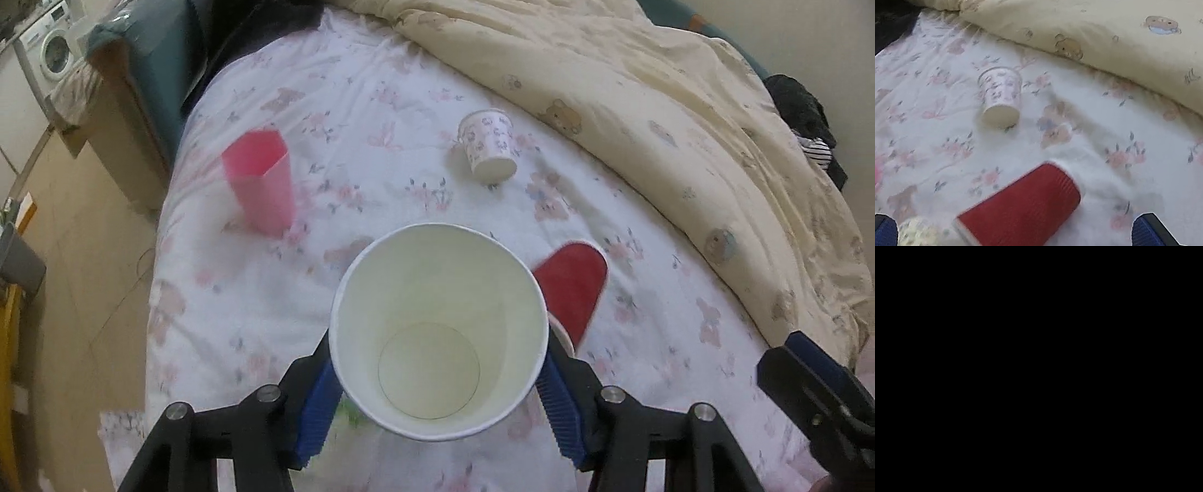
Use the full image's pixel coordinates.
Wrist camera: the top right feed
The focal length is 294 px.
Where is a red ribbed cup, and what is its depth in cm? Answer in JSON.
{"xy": [1022, 222], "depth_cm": 26.2}
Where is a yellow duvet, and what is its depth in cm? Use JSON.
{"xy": [1193, 8], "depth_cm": 37.1}
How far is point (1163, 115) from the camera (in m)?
0.34
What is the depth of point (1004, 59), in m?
0.55
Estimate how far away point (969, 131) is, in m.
0.45
